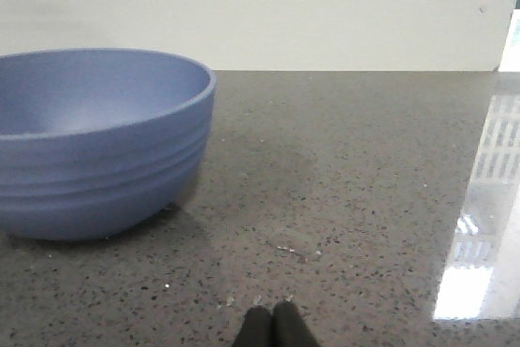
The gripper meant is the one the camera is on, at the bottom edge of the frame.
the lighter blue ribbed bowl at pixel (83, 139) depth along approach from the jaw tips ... 76 mm
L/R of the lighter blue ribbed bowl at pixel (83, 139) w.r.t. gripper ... left
